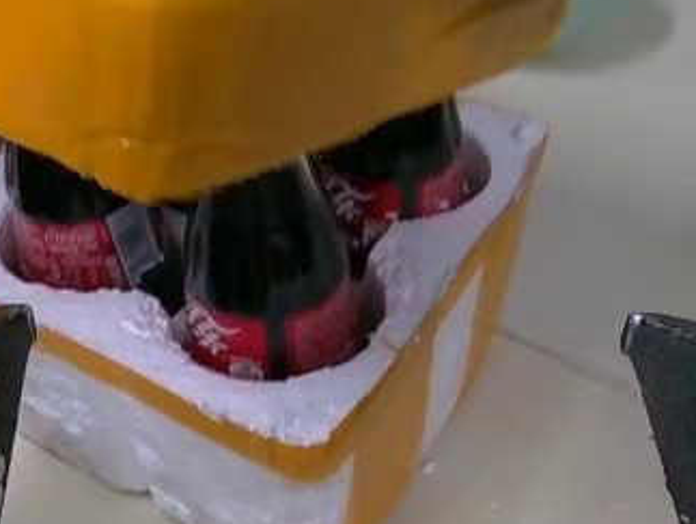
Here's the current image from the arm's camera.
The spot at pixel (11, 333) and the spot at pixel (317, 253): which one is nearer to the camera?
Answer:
spot at pixel (11, 333)
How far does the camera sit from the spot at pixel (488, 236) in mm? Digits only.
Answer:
284
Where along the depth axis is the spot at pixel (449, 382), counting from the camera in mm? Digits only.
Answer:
312
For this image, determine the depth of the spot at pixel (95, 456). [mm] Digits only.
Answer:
295
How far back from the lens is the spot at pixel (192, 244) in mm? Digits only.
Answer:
232
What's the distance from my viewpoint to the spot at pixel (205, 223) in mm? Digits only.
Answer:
224
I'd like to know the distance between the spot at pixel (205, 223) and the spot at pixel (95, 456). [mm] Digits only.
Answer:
120
